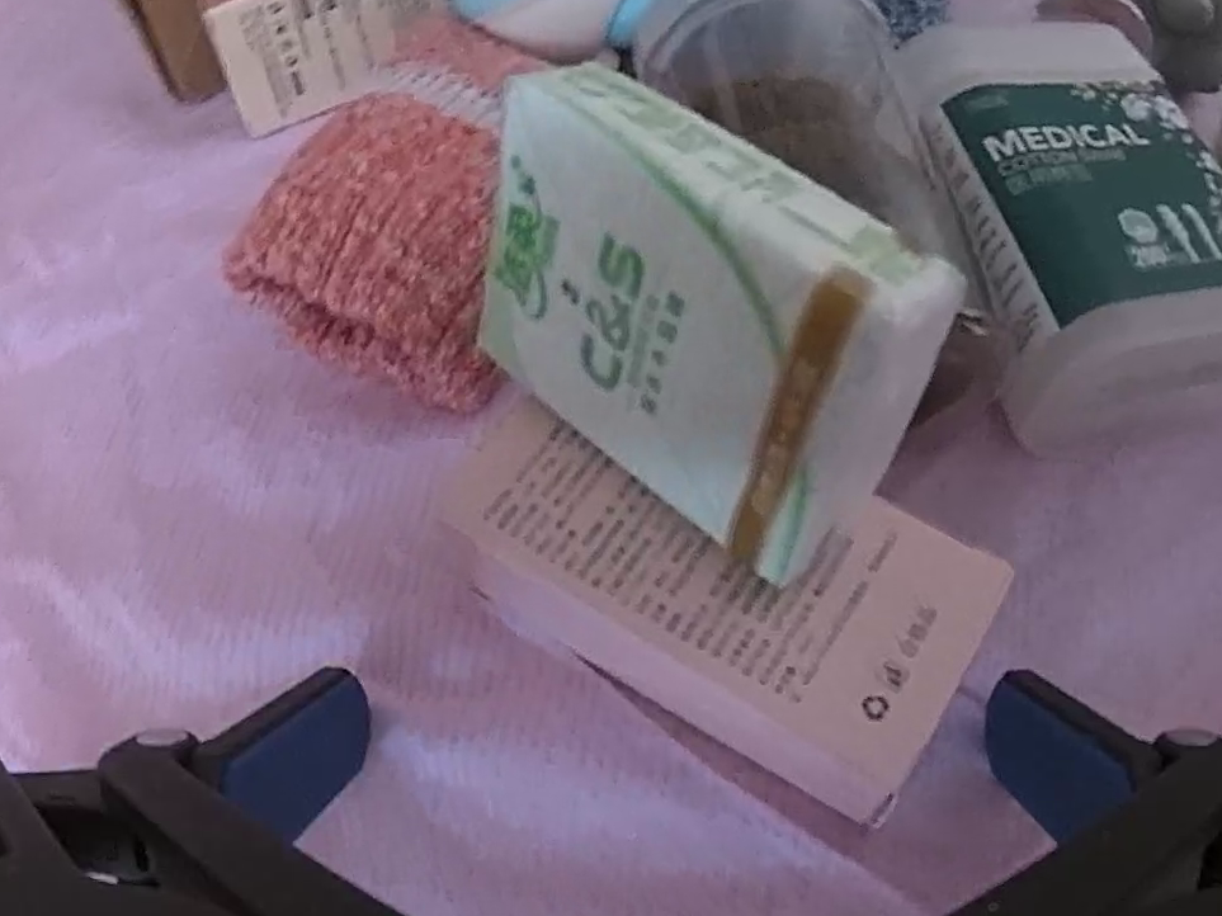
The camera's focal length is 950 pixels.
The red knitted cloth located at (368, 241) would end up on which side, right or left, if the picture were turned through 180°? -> right
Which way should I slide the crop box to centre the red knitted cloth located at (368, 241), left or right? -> left
